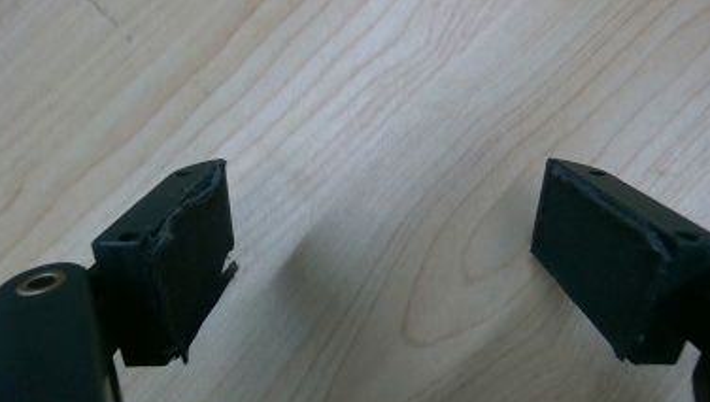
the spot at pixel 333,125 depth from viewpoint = 124 millimetres.
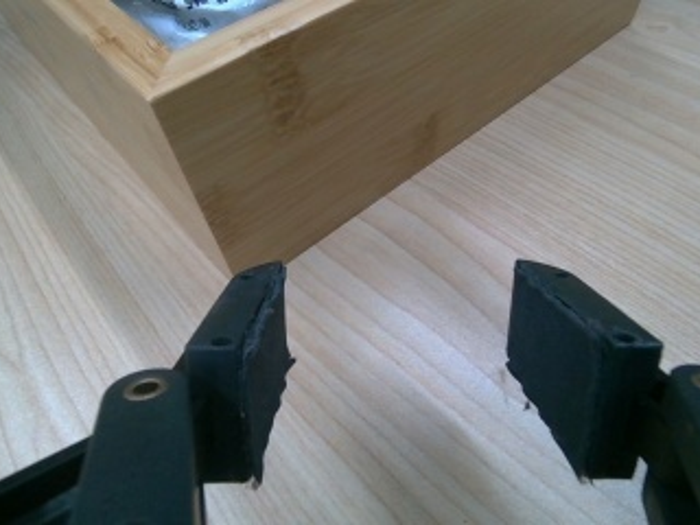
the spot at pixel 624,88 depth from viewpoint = 202 millimetres.
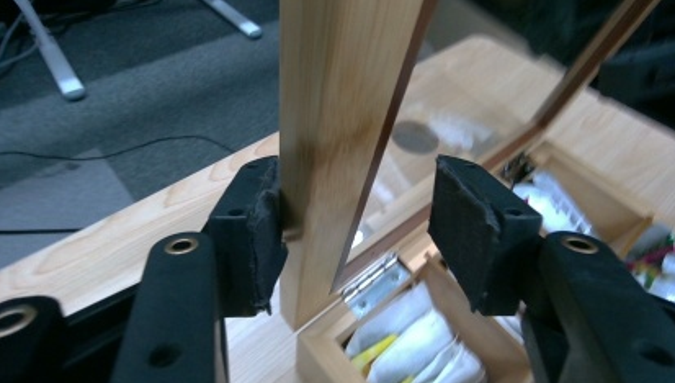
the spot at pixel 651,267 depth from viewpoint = 225 millimetres.
